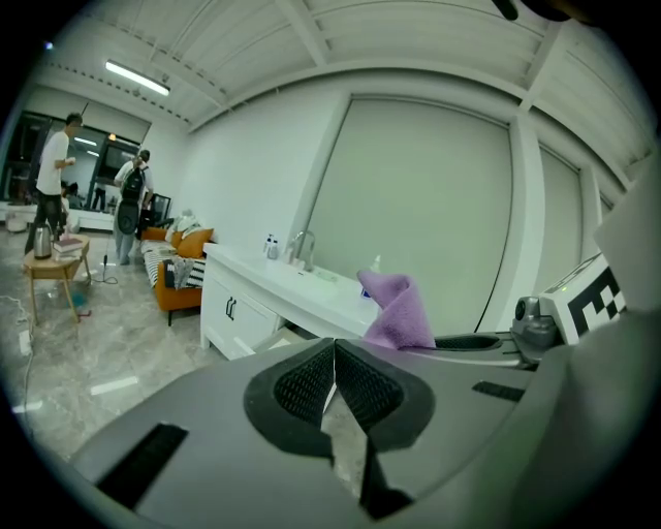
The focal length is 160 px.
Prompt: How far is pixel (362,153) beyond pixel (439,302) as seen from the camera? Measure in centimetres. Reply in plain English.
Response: In this image, pixel (362,153) is behind pixel (439,302) by roughly 19.0 cm.

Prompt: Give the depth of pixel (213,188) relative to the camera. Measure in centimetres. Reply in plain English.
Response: Measured from the camera, pixel (213,188) is 158.3 cm away.

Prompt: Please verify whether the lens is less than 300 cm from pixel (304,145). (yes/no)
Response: yes

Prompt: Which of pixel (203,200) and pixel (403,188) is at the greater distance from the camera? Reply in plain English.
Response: Given pixel (203,200) and pixel (403,188), the farther one from the lens is pixel (203,200).

